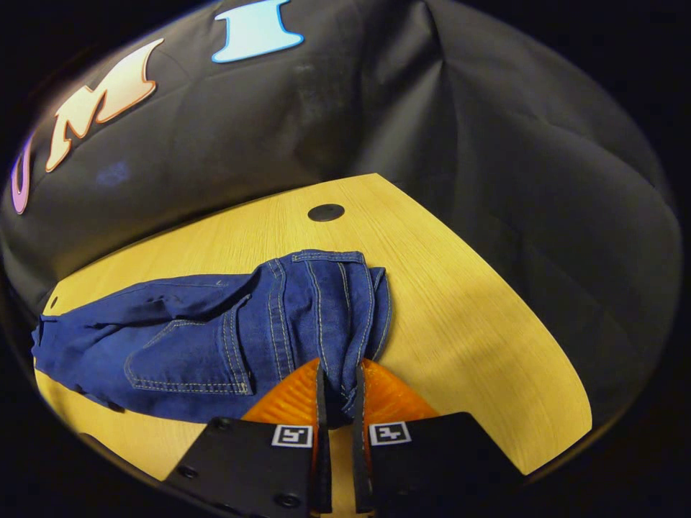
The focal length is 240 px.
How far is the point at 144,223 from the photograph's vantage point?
1.194ft

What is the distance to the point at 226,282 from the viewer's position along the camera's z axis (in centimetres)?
23.1

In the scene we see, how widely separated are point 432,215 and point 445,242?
0.074 m

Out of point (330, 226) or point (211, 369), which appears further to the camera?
point (330, 226)

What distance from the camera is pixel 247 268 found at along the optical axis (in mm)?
268

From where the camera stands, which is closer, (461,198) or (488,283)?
(488,283)

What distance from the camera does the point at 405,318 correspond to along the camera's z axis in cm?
18.9

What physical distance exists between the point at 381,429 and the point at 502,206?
591 mm

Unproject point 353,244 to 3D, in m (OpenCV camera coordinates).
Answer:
(0.009, -0.021, 0.287)

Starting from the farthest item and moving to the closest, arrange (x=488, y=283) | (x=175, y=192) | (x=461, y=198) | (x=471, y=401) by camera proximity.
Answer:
(x=461, y=198) → (x=175, y=192) → (x=488, y=283) → (x=471, y=401)

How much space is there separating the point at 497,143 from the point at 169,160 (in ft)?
2.295

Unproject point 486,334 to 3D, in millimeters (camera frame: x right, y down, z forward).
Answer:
(122, 71, 162)

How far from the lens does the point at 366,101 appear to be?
15.23 inches

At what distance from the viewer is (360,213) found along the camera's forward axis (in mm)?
351

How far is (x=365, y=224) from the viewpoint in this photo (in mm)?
322

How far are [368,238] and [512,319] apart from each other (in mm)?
200

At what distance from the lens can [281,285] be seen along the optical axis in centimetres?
18.2

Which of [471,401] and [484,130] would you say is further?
[484,130]

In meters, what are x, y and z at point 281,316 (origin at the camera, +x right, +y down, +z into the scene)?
(-0.044, 0.046, 0.153)

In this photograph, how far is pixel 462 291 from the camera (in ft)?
0.673

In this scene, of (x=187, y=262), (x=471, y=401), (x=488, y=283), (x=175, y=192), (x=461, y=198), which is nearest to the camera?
(x=471, y=401)

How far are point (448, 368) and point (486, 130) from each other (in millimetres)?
564

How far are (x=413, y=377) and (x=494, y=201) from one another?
53.4 centimetres
